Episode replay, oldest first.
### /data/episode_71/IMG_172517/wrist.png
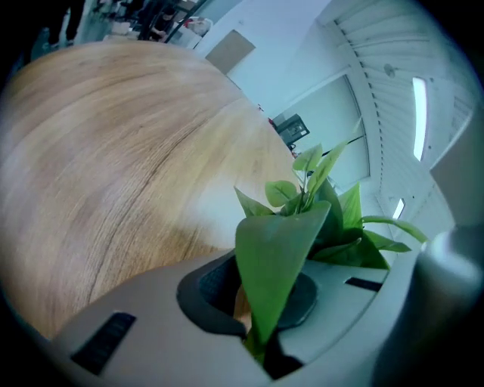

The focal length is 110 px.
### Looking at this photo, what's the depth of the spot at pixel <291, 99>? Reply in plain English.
I'd say 198.4 centimetres.

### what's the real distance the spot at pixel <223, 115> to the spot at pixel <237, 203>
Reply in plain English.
27.3 centimetres

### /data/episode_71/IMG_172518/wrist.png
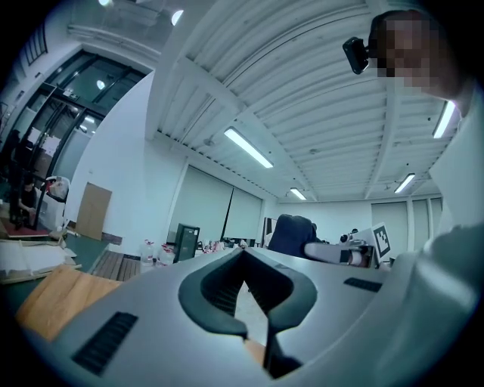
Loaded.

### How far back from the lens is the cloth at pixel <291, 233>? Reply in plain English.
The depth is 17.3 centimetres.

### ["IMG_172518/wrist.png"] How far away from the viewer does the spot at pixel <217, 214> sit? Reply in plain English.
Close to 360.6 centimetres.

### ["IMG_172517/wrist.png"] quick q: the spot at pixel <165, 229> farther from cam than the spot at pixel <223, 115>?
nope

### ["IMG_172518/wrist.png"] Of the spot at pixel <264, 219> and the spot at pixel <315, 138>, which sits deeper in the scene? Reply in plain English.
That would be the spot at pixel <264, 219>.

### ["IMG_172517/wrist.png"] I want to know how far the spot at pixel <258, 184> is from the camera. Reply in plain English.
29.2 centimetres or so.

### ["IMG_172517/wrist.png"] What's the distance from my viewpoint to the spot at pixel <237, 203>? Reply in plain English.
Somewhere near 21.0 centimetres.

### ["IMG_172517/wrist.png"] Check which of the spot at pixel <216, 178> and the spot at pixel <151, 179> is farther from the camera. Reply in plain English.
The spot at pixel <216, 178> lies farther out.

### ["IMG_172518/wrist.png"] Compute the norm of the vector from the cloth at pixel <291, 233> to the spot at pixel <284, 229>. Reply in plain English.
Just about 1.4 centimetres.

